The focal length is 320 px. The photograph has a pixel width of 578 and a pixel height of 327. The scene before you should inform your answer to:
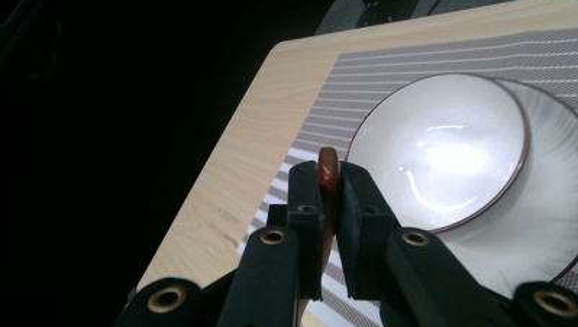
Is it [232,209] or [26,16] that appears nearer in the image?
[232,209]

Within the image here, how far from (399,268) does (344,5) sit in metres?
1.575

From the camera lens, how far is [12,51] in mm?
768

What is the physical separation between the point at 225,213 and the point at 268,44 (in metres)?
0.980

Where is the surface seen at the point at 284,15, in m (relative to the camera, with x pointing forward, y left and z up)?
(1.287, 0.019, 0.609)

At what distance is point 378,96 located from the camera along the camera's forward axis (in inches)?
13.79

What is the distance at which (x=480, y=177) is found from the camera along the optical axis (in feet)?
0.596

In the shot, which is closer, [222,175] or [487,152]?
[487,152]

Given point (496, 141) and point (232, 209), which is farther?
point (232, 209)

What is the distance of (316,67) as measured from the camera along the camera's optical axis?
462mm

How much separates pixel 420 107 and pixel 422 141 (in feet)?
0.084

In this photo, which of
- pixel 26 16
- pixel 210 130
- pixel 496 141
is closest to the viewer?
pixel 496 141

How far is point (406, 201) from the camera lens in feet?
0.724

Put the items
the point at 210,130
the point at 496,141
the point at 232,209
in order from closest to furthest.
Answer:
the point at 496,141 → the point at 232,209 → the point at 210,130

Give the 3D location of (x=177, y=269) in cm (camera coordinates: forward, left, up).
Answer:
(46.8, 16.6, -15.8)

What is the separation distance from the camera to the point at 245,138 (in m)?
0.507

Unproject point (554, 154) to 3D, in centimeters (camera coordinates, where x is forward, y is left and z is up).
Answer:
(20.4, -17.5, 0.6)

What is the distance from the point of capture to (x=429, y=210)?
20.2cm

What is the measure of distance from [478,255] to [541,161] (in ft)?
0.252

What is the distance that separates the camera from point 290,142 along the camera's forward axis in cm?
42.1

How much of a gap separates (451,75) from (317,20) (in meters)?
1.334

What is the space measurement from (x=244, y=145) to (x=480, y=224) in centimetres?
37.8

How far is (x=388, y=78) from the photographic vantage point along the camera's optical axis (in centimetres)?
35.2
